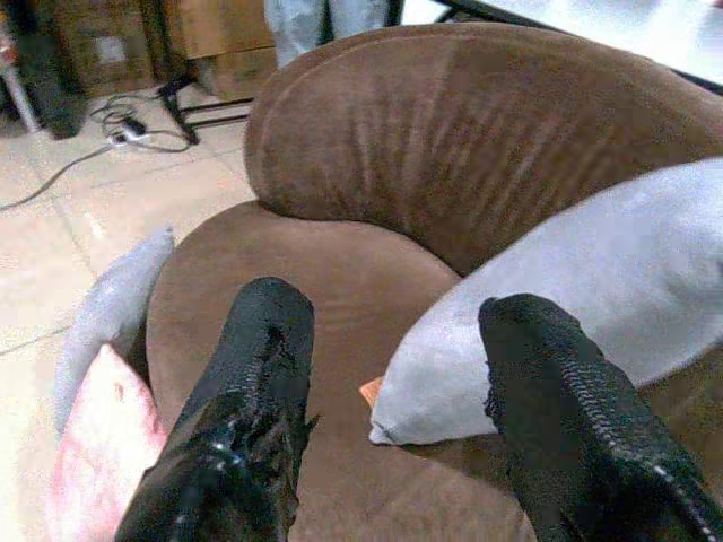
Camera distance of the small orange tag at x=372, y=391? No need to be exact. around 568 mm
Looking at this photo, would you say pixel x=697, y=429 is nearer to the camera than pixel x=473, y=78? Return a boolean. true
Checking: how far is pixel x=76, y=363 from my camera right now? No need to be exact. around 738 mm
